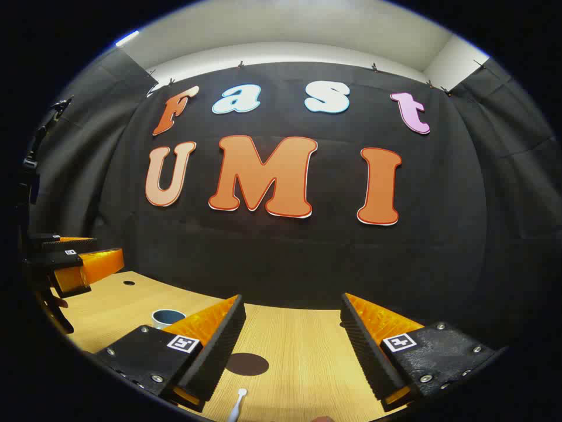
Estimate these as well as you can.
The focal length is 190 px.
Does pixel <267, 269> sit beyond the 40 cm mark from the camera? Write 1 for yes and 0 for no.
1
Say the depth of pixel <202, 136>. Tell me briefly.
It's roughly 70.8 cm from the lens.
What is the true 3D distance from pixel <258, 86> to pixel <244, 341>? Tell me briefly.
~109.3 cm
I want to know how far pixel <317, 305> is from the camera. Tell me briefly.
Close to 58.5 cm.
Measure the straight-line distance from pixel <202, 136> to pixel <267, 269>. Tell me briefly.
It comes to 66.8 cm.
